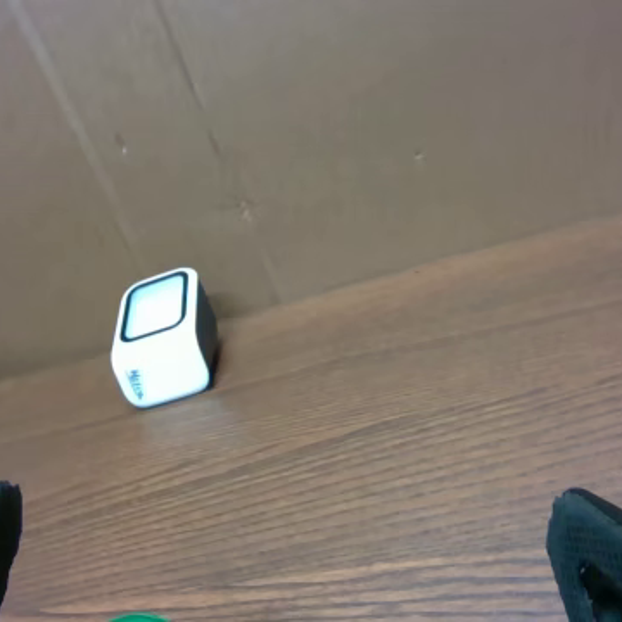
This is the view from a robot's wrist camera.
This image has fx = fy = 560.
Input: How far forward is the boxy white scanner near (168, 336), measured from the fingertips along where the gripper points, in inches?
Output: Something like 16 in.
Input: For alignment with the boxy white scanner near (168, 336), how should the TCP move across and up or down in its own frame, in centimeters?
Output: Move the gripper 11 cm left and 17 cm down.
